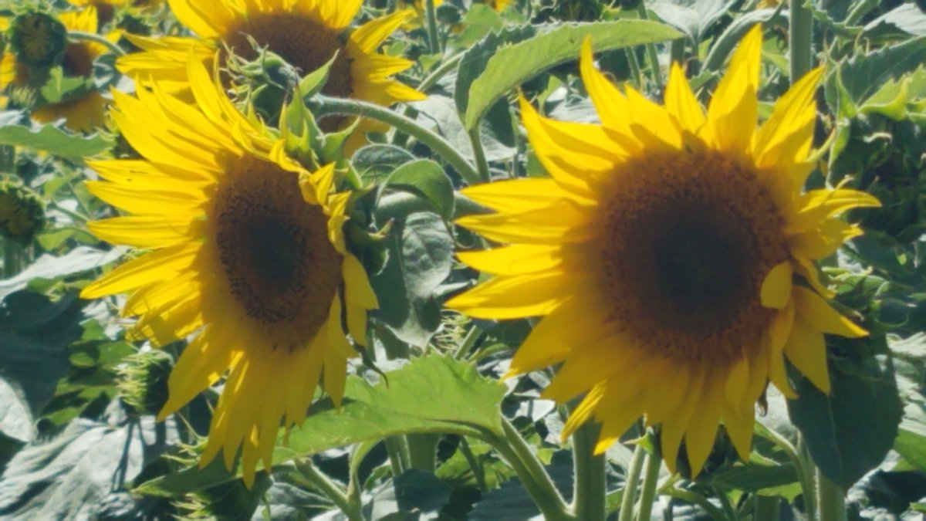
Tell me the width of the brown flower center located at (691, 254) in the real world. Use millimeters. Roughly is fine. Leave out the unit.
114
In this picture, how far from the camera is the green leaf located at (378, 416)? Use millimeters. Roughly is fine. Leave out the unit.
1094
Please tell me the depth of the fuzzy stem located at (399, 125) as seen from the camera. Use millimeters. Roughly is fine. Leave out the unit.
1097
